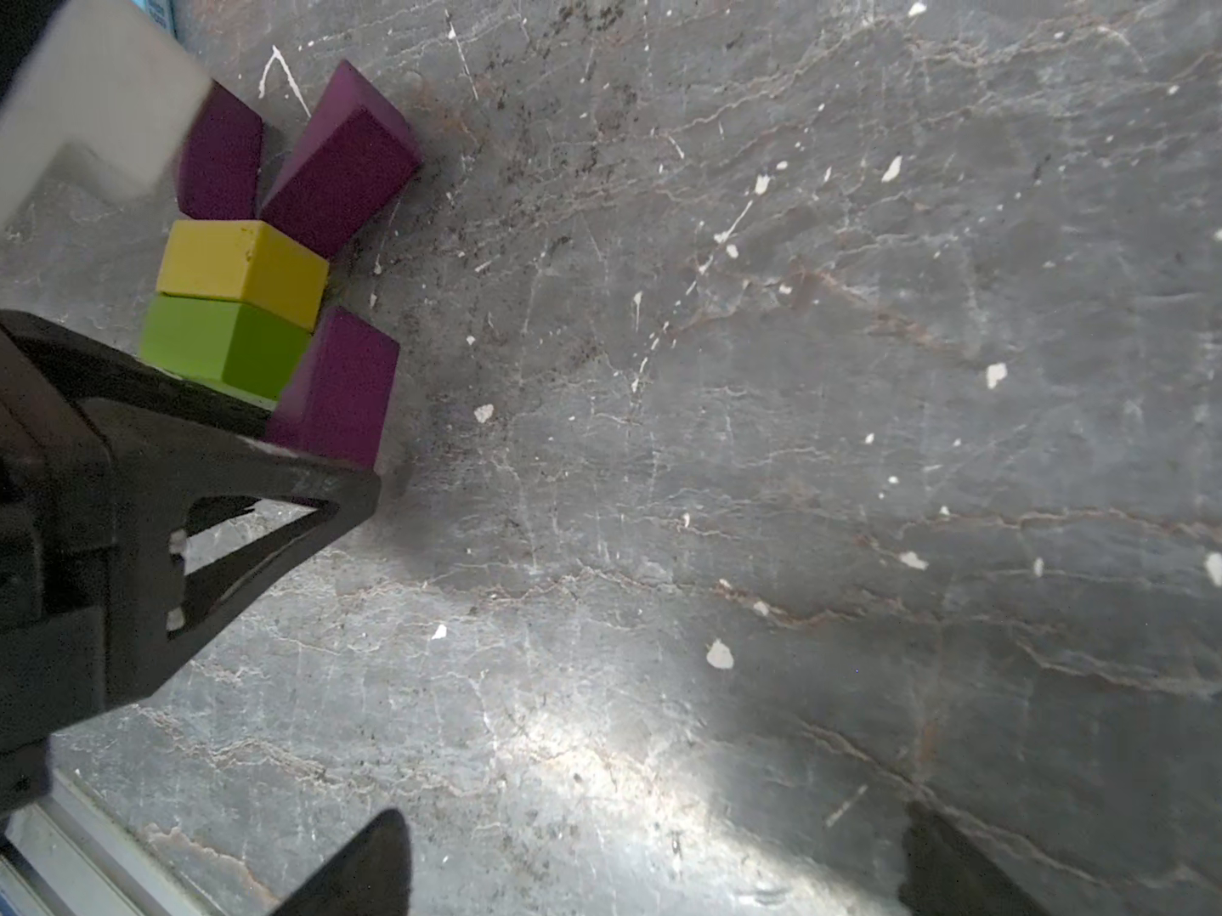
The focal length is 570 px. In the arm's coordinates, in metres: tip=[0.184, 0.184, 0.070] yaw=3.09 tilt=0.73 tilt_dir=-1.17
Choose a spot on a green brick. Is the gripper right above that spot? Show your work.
Green brick: pixel (223, 345)
Spot straight below the gripper: (757, 757)
Error right in the picture ≈ -0.188 m
Error up in the picture ≈ 0.125 m
Picture right, in the arm's axes = (cos(yaw), sin(yaw)) = (cos(3.09), sin(3.09)) = (-0.999, 0.052)
Picture up, in the arm's axes = (-sin(yaw), cos(yaw)) = (-0.052, -0.999)
Move = error right × picture right + error up × picture up = -0.188 × (-0.999, 0.052) + 0.125 × (-0.052, -0.999) = (0.181, -0.135) m
Goal = tip + move = (0.184, 0.184) + (0.181, -0.135) = (0.365, 0.049) m
Distance to move = √(0.181² + (-0.135)²) = 0.226 m
Lined up (within 0.02 m)? 0.226 ≥ 0.02, so no
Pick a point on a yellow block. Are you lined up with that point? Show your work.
Yellow block: pixel (229, 260)
Spot straight below the gripper: (757, 757)
Error right in the picture ≈ -0.190 m
Error up in the picture ≈ 0.157 m
Picture right, in the arm's axes = (cos(yaw), sin(yaw)) = (cos(3.09), sin(3.09)) = (-0.999, 0.052)
Picture up, in the arm's axes = (-sin(yaw), cos(yaw)) = (-0.052, -0.999)
Move = error right × picture right + error up × picture up = -0.190 × (-0.999, 0.052) + 0.157 × (-0.052, -0.999) = (0.182, -0.167) m
Goal = tip + move = (0.184, 0.184) + (0.182, -0.167) = (0.366, 0.017) m
Distance to move = √(0.182² + (-0.167)²) = 0.247 m
Lined up (within 0.02 m)? 0.247 ≥ 0.02, so no
